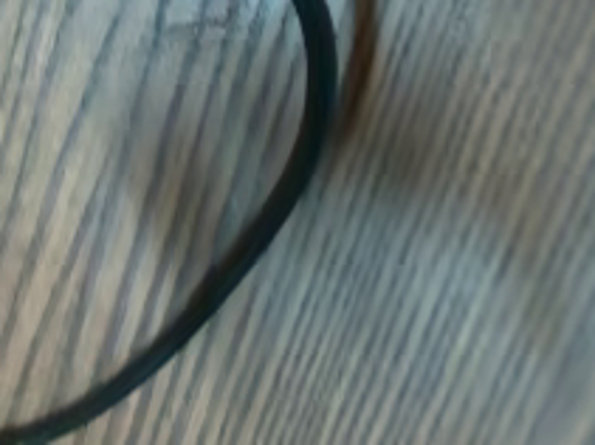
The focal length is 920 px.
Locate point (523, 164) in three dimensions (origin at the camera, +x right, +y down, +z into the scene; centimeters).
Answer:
(3.8, -1.0, 15.7)

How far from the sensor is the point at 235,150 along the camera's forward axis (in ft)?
0.543

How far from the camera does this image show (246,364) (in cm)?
17.9

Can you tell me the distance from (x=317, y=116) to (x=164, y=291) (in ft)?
0.154

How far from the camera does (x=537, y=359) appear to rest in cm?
16.8

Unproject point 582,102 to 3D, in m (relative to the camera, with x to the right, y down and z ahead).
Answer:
(0.047, -0.020, 0.152)

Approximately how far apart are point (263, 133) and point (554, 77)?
51 mm

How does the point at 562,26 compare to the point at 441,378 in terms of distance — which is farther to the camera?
the point at 441,378

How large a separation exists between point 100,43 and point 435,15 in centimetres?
6.0

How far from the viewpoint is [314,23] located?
151 mm

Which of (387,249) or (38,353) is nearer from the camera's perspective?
(387,249)

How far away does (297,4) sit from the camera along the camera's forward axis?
15.0cm

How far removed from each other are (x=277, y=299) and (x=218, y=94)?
0.040 meters

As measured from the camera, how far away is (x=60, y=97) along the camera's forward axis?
16.8cm

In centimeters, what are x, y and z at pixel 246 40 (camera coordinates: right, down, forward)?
(-0.9, -3.2, 15.9)

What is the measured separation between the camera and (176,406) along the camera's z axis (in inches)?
7.28

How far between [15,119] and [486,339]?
0.096 m

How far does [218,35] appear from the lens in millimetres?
159

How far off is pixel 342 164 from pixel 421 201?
0.015 metres

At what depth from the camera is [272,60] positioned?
15.9cm
